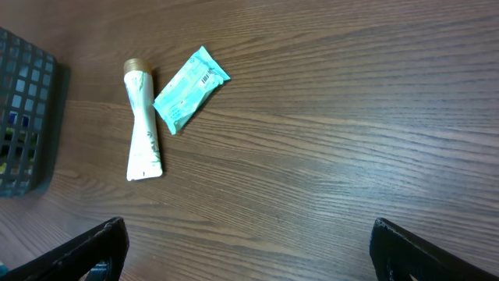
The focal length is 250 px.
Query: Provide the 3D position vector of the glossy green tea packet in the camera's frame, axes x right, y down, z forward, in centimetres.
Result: (-7.2, -10.1, 40.1)
